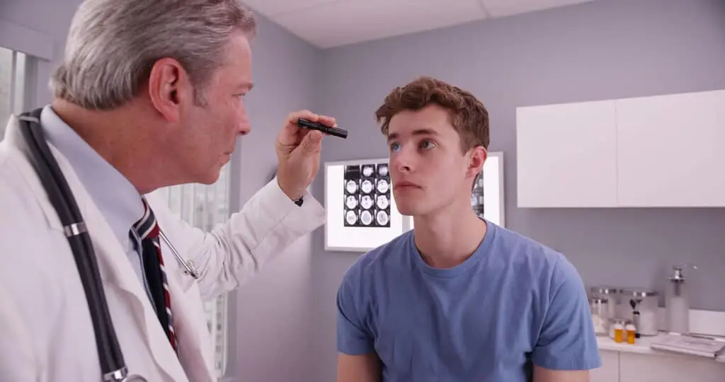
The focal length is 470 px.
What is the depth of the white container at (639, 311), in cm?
242.0
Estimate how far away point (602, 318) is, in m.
2.44
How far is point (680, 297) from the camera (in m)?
2.42
